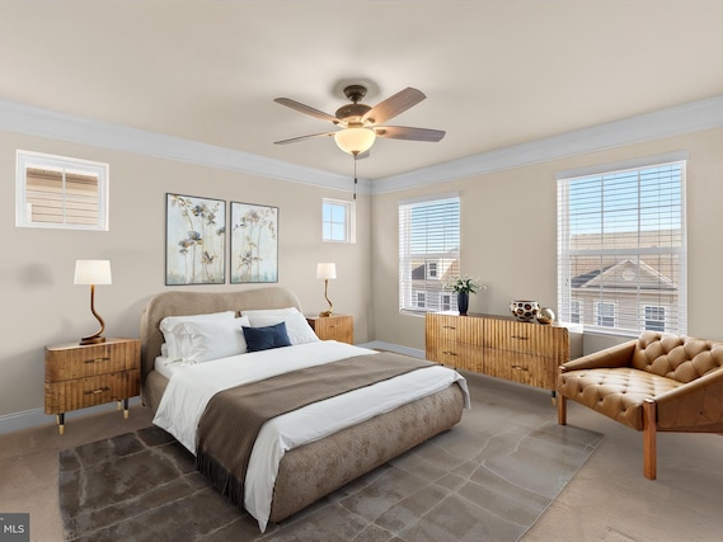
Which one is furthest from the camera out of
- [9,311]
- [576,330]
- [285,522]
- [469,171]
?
[469,171]

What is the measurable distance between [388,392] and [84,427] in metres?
2.76

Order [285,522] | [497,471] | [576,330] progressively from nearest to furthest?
[285,522]
[497,471]
[576,330]

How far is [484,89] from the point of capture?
3051mm

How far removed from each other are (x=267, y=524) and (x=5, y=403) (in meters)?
2.81

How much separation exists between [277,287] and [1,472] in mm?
3038

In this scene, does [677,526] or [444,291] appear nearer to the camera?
[677,526]

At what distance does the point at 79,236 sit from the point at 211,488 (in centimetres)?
266

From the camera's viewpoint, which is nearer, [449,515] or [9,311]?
[449,515]

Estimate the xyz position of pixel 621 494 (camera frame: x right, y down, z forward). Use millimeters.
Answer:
(1619, 1393, 2436)

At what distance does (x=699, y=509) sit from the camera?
2.29 meters

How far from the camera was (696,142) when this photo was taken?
11.4 ft

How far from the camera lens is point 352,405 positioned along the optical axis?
2.53 meters

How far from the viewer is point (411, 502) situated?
7.63 feet

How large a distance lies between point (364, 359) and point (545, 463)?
158 centimetres

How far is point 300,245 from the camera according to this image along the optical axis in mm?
5324

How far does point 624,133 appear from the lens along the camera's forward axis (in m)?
3.83

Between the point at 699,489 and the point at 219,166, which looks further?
the point at 219,166

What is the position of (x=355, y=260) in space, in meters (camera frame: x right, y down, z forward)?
(-0.11, -0.16, 6.11)

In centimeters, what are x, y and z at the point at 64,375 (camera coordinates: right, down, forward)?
(-250, 87, 311)

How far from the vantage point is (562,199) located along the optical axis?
432 centimetres

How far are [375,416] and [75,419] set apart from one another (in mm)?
2906

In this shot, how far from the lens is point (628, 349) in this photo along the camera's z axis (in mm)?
3603
